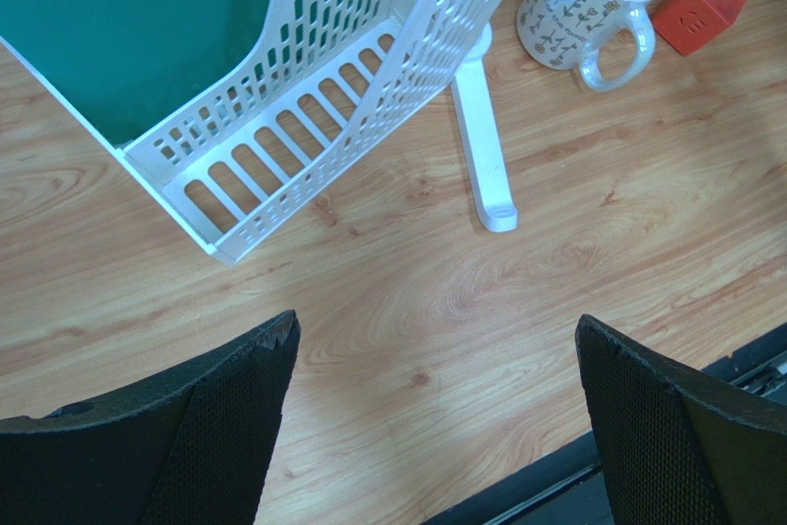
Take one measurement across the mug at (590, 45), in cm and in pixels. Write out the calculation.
Real size ≈ 12.3 cm
Edge pixels: (523, 45), (654, 45)
Size in the image = 654 - 523 = 131 px
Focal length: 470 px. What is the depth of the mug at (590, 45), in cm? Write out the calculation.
Distance from the camera = focal length · real size / size in the image = 470 · 12.3 / 131 = 44.1 cm
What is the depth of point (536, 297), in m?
0.454
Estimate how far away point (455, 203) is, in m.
0.441
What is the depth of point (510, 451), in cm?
43.5
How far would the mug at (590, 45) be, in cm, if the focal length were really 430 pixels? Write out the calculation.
Distance from the camera = focal length · real size / size in the image = 430 · 12.3 / 131 = 40.4 cm
